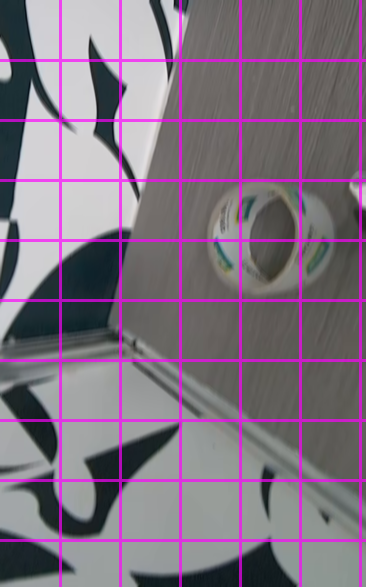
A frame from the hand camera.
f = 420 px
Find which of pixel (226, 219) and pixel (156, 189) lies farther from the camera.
Pixel (156, 189).

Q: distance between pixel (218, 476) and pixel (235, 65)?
15.5 inches.

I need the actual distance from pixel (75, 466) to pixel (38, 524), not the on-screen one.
2.4 inches.

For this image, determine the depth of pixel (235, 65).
14.8 inches.

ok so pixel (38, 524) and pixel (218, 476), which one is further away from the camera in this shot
Pixel (218, 476).

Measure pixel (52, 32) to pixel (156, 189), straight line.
7.0 inches.

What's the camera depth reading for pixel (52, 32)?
15.1 inches.

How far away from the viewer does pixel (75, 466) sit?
15.6 inches.

